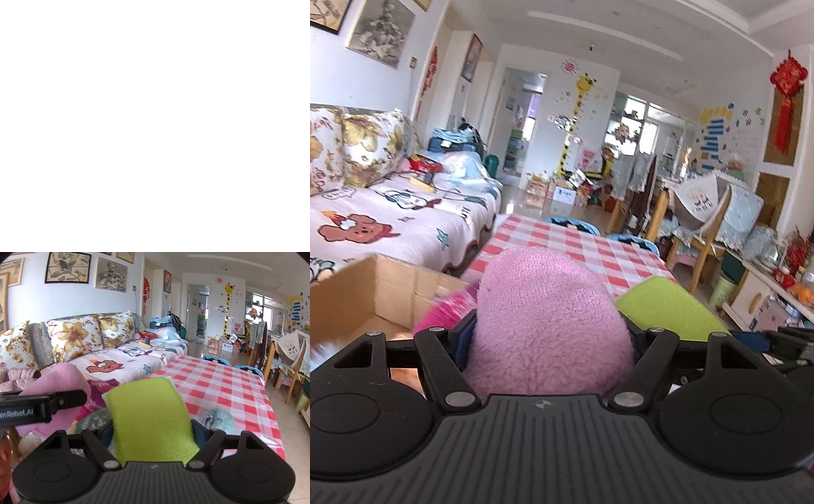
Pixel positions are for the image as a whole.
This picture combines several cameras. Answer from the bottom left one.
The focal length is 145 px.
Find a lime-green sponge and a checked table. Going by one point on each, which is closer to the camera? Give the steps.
Lime-green sponge: at (147, 407), depth ≈ 13.0 cm
Checked table: at (223, 387), depth ≈ 57.8 cm
Comparison: 13.0 < 57.8
Closer to the camera: lime-green sponge
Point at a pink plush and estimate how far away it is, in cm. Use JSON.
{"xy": [64, 380], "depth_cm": 13.5}
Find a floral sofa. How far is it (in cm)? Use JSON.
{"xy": [77, 339], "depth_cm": 96.4}
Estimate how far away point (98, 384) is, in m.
0.24
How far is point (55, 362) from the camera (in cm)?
93.8
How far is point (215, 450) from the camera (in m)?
0.06
